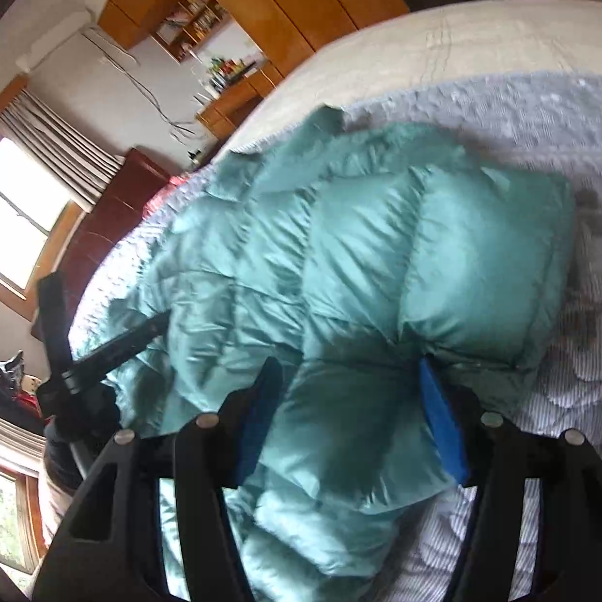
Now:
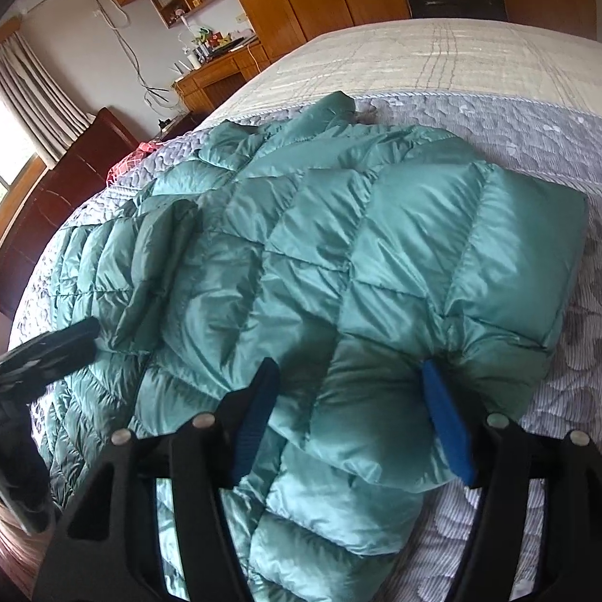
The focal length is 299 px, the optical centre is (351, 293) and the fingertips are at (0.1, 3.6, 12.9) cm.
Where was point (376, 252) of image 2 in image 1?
[327, 281]
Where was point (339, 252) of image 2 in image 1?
[291, 285]
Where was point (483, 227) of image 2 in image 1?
[423, 244]
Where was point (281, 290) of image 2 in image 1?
[249, 324]
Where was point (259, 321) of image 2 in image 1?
[235, 348]
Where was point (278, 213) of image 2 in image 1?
[241, 247]
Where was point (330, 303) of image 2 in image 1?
[293, 333]
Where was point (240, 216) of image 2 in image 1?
[215, 253]
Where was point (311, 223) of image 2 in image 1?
[261, 259]
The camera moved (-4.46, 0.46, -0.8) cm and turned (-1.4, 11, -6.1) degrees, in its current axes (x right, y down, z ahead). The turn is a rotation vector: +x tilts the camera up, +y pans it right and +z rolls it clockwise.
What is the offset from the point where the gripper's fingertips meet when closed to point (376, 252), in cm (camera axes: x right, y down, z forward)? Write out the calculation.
Same point in image 1: (327, 281)
Lens distortion: small
With the camera's turn undone = (327, 281) rotated by (1.4, -11, 6.1) degrees = (270, 267)
Shift in x = 270 - 376 = -106 px
Pixels from centre = 270 - 351 = -81 px
Depth = (focal length * move right - pixels from centre * move ahead) / shift = (299 * (-4.46) - (-81) * (-0.8)) / (-106) = (-1333.54 - 64.8) / (-106) = -1398.34 / (-106) = 13.2 cm
Right of the camera = (x - centre x) * depth / focal length = (376 - 351) * 13.2 / 299 = 1.1 cm
Down from the camera = (y - centre y) * depth / focal length = (252 - 293) * 13.2 / 299 = -1.8 cm
From the fingertips = (right, down, depth) - fingertips = (1.1, -1.8, 13.2) - (0.1, 3.6, 12.9) = (1.0, -5.4, 0.3) cm
Between the fingers? no
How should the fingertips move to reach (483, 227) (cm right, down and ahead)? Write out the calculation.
Same point in image 1: (423, 244)
Lens distortion: too large to triangulate
Depth by eye: about 11.3 cm
Right of the camera: about 5.4 cm
Down from the camera: about -2.7 cm
From the fingertips = (right, down, depth) - fingertips = (5.4, -2.7, 11.3) - (0.1, 3.6, 12.9) = (5.3, -6.3, -1.6) cm
Between the fingers? no
